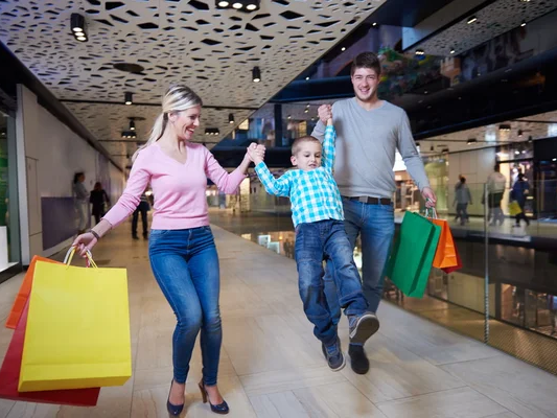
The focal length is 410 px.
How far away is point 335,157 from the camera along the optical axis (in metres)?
2.54

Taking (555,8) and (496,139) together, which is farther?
(496,139)

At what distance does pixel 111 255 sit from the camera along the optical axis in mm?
8344

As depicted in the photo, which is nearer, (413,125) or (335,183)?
(335,183)

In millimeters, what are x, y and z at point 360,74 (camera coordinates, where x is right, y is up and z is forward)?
(476, 783, 2393)

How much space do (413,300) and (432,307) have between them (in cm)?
82

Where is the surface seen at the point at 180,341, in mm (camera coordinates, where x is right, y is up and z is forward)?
(-453, -611, 1920)

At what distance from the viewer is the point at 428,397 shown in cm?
216

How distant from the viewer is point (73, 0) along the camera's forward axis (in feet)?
13.6

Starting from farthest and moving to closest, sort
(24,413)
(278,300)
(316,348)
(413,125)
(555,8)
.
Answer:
(413,125) > (555,8) > (278,300) > (316,348) > (24,413)

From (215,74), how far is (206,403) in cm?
575

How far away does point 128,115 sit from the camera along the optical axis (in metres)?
10.2

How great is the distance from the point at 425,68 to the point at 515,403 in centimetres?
1298

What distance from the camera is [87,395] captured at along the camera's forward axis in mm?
1595

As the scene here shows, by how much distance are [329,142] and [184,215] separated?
3.07ft

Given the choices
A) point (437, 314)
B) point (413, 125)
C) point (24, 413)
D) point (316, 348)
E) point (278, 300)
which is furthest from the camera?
point (413, 125)

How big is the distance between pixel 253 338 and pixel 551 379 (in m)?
1.97

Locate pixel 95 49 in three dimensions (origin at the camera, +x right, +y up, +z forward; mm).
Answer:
(-2427, 2117, 5558)

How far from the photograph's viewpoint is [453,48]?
963 cm

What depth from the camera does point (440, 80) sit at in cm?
1286

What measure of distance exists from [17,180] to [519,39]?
11110mm

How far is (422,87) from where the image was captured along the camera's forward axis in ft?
44.0

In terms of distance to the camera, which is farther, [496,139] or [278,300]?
[496,139]
